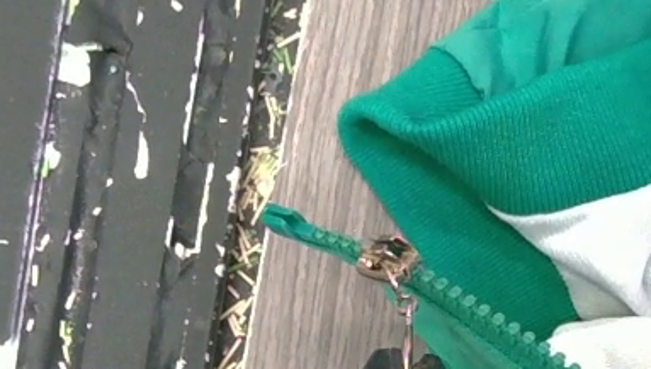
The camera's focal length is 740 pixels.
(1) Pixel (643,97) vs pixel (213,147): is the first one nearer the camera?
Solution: Yes
